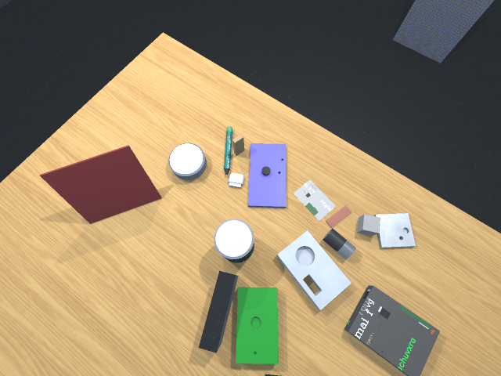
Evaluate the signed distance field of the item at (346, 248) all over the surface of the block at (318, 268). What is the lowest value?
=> Around 15 mm.
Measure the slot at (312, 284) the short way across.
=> Around 17 mm.
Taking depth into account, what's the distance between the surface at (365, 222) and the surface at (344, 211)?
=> Around 54 mm.
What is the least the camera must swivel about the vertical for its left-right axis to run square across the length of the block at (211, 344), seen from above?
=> Around 17 degrees.
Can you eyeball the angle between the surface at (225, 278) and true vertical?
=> Around 90 degrees.
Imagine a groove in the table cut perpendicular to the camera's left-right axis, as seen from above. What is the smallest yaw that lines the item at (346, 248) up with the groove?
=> Around 45 degrees.
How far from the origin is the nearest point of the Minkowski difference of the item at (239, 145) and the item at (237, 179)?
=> Around 49 mm.
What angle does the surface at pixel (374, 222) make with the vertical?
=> Around 90 degrees.
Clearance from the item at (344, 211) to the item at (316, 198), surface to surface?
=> Around 9 mm.
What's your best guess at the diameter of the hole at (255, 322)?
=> Around 20 mm.
